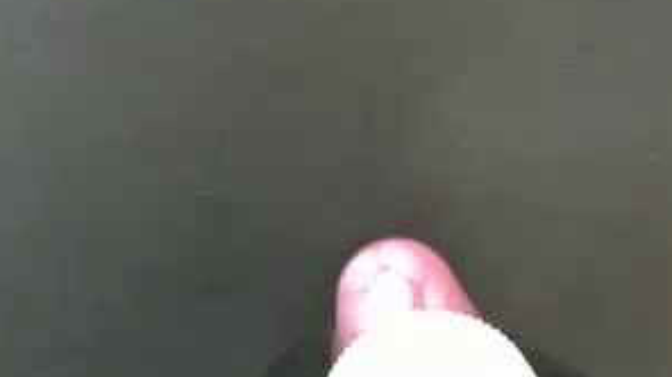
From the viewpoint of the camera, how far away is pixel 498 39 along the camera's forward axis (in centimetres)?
14.5

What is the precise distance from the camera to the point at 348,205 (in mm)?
146

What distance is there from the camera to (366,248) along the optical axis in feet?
0.482

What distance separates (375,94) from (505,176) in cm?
3.1

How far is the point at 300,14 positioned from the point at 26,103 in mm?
54

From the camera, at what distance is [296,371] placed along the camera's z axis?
8.9cm

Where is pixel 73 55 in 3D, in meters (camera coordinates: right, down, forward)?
(-0.049, -0.025, 0.140)

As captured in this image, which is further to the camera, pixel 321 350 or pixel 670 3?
pixel 670 3

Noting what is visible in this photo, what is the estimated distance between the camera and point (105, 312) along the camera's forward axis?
14.4cm

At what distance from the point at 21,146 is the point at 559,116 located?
0.105 meters

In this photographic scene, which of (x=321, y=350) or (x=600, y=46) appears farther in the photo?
(x=600, y=46)

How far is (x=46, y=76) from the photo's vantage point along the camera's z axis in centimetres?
14.0

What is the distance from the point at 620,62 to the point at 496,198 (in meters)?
0.037

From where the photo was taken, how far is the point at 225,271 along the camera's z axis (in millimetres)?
145

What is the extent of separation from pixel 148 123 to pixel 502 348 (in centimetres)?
8.9

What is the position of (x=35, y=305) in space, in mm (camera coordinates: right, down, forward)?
(-59, 23, 143)

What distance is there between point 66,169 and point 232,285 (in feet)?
0.127

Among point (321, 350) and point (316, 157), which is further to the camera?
point (316, 157)

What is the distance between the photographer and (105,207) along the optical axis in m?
0.143

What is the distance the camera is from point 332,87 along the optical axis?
0.144m

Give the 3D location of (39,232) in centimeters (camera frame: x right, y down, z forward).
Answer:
(-5.7, 0.9, 14.2)
